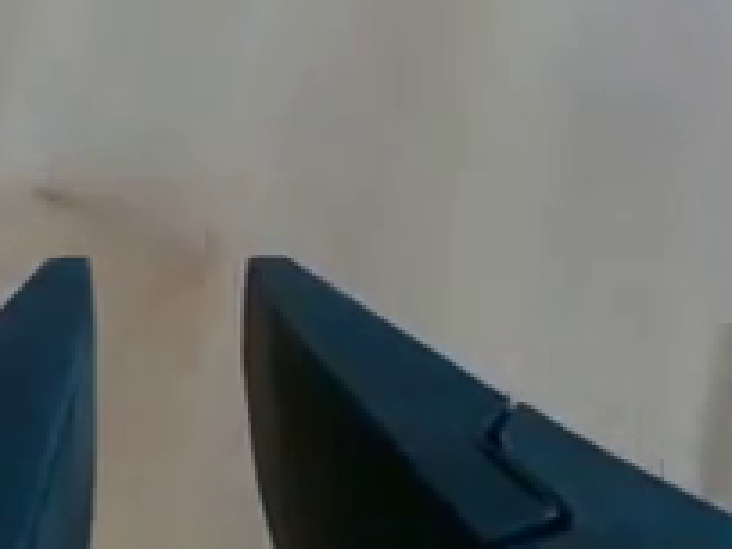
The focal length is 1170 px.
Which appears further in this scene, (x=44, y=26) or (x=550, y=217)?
(x=550, y=217)

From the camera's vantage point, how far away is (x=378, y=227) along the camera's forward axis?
20.7cm

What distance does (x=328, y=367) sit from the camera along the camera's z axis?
85 millimetres

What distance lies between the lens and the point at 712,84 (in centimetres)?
23.0

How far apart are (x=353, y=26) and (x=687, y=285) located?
7.3 cm

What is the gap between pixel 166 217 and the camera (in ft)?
0.64

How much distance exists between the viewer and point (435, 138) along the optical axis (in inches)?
8.34

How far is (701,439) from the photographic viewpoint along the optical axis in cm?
22.2

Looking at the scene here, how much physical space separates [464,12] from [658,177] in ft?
0.15

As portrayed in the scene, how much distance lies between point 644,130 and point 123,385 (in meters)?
0.10

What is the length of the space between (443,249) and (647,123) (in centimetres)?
4.6

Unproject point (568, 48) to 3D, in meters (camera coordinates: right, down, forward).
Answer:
(0.035, -0.041, 0.222)

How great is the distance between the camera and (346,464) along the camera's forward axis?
0.08 meters

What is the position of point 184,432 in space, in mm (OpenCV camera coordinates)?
(-30, 26, 193)

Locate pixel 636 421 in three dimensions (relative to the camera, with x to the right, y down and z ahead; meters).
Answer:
(0.044, 0.024, 0.218)

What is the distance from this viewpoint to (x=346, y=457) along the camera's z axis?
0.08 m

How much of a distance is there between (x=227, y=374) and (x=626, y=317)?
71 millimetres

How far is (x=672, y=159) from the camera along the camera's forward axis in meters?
0.23

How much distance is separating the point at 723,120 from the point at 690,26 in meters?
0.02
